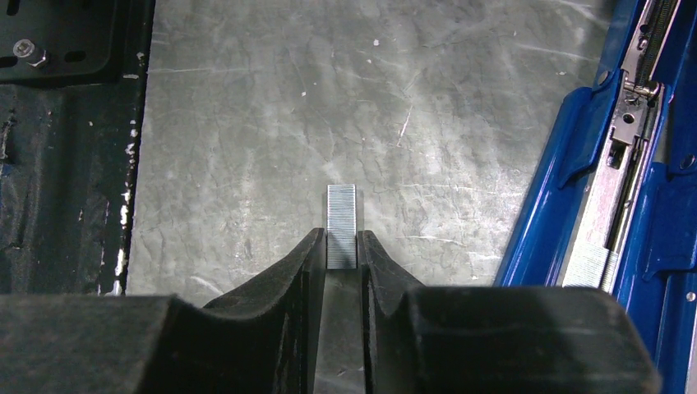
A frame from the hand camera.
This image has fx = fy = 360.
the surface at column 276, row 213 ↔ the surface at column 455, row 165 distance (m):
0.083
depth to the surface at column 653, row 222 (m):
0.137
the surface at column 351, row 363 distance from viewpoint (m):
0.143
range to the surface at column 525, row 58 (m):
0.170
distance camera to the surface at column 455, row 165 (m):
0.160
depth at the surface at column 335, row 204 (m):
0.157
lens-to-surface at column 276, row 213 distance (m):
0.160
